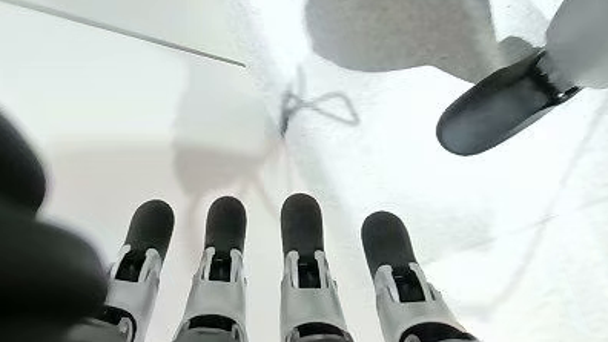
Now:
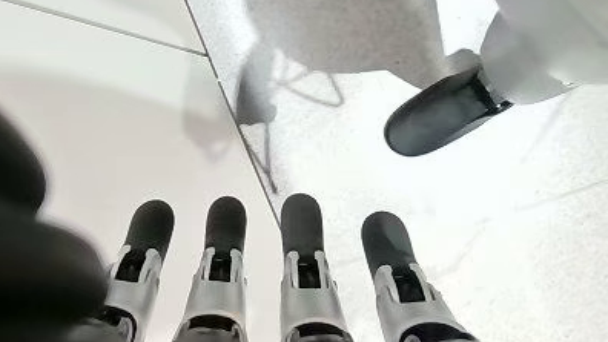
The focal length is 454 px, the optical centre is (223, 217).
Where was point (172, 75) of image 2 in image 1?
[216, 87]
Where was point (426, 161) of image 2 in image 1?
[482, 160]
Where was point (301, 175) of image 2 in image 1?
[347, 180]
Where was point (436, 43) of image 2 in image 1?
[486, 35]
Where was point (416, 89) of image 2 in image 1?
[468, 84]
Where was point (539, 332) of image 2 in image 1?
out of view
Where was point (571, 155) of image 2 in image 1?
out of view
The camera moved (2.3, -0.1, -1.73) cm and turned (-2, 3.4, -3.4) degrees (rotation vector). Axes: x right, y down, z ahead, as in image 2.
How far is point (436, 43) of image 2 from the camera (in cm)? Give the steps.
In image 1: (486, 35)
Lens distortion: small
Corrected for the turn = (486, 35) rotated by (2, -3.4, 3.4) degrees = (465, 38)
Parallax in x = 465 − 436 = 29 px
Pixels from centre = 465 − 223 = 242 px
Depth = (focal length × move right − pixels from centre × move ahead) ÷ parallax = (454 × 2.3 − 242 × (-1.73)) ÷ 29 = (1044.2 − (-418.66)) ÷ 29 = 1462.86 ÷ 29 = 50.4 cm
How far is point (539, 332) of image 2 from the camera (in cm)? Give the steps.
In image 1: out of view, so can't triangulate
Depth by eye ≈ 53.7 cm
